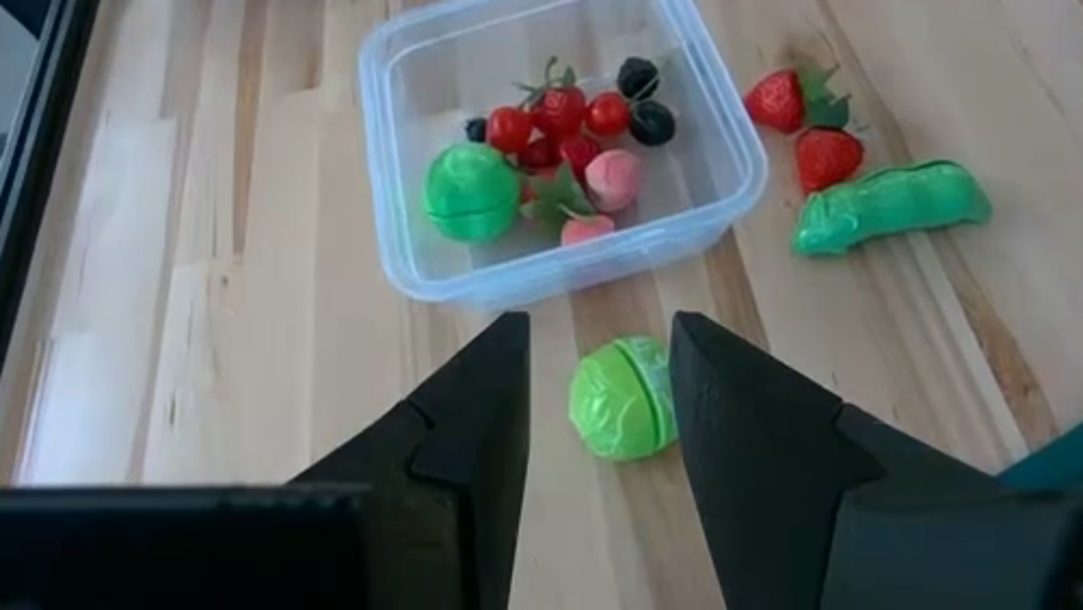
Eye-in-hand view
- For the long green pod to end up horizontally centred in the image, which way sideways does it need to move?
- left
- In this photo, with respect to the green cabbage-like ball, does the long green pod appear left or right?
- right
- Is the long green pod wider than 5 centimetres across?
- no
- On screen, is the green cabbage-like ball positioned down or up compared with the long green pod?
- down
